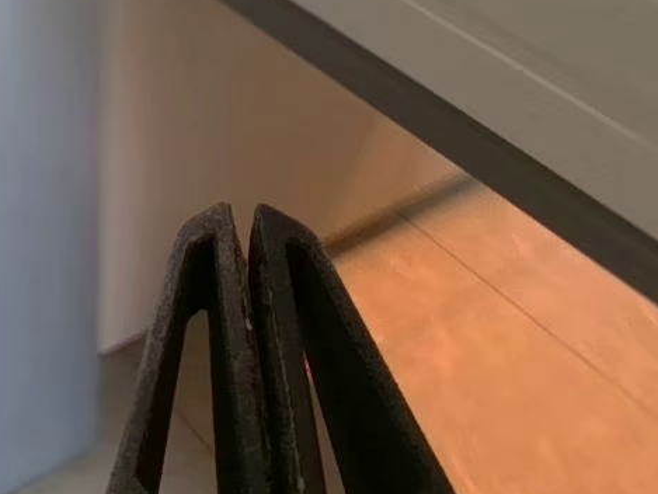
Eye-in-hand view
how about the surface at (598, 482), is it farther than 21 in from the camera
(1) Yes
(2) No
1
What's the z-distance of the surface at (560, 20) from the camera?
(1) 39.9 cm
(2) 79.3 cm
1
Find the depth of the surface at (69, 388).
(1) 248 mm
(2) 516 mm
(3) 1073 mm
3
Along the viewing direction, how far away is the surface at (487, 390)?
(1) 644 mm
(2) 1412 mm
2
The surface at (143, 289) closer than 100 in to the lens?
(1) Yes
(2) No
1
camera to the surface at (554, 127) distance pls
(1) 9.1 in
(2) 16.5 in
2
